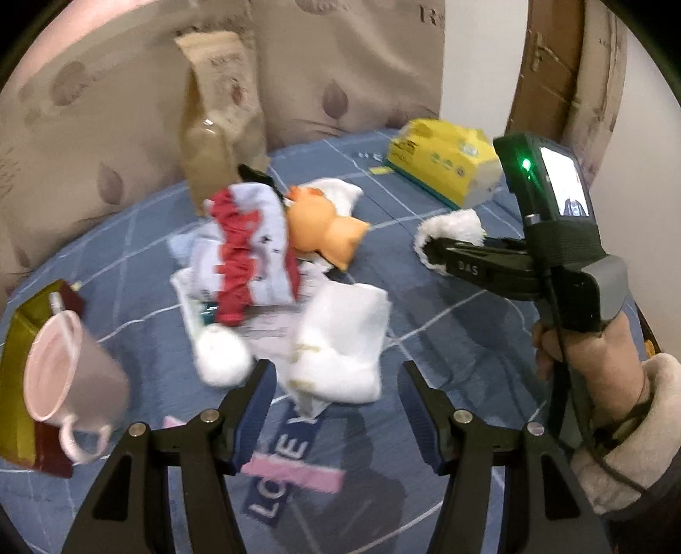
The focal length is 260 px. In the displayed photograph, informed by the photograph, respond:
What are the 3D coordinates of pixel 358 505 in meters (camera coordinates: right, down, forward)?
(0.015, 0.136, 0.127)

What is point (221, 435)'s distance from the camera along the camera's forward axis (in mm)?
67

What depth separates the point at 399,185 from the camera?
0.348 m

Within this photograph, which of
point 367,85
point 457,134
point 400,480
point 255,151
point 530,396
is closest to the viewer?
point 400,480

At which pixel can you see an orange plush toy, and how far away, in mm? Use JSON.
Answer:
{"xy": [324, 230], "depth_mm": 213}

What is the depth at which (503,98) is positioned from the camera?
52.4 centimetres

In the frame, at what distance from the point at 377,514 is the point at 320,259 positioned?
0.210 metres

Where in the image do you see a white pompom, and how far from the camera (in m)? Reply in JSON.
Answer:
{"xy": [221, 358], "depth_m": 0.163}

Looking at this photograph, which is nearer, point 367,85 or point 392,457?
point 392,457

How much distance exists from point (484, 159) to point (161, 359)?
0.416 m

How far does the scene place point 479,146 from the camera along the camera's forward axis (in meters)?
0.261

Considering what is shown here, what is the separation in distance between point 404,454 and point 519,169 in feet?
0.629

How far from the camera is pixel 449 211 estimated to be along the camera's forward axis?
0.314m

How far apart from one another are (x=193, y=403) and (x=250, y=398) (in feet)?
0.407

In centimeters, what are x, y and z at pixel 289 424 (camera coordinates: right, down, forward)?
(-3.2, 9.0, 16.3)

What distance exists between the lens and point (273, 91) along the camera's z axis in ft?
1.119

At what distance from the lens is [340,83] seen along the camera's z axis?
373mm

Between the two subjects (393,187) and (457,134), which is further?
(393,187)

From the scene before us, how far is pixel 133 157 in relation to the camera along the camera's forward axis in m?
0.302

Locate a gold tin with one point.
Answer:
(17,341)

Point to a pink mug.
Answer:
[68,371]
